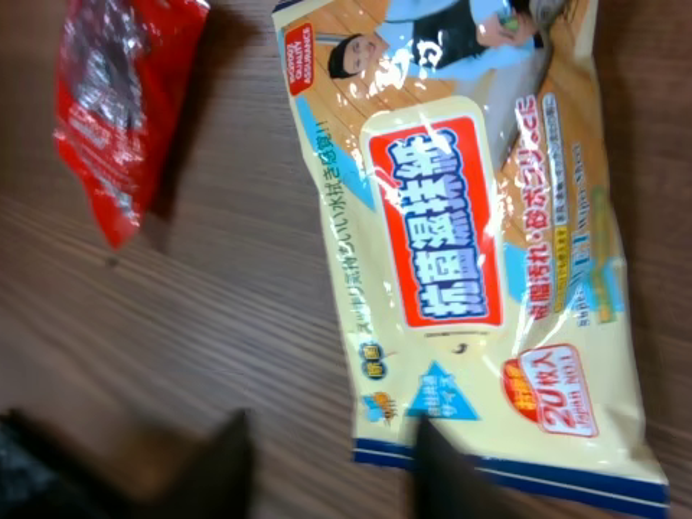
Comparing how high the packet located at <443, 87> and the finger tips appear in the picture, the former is higher.
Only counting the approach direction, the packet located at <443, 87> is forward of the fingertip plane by 10.6 centimetres.
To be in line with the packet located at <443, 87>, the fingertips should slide 3.9 centimetres right.
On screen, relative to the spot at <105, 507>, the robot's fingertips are higher.
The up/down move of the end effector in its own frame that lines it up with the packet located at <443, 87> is 5.7 centimetres up.
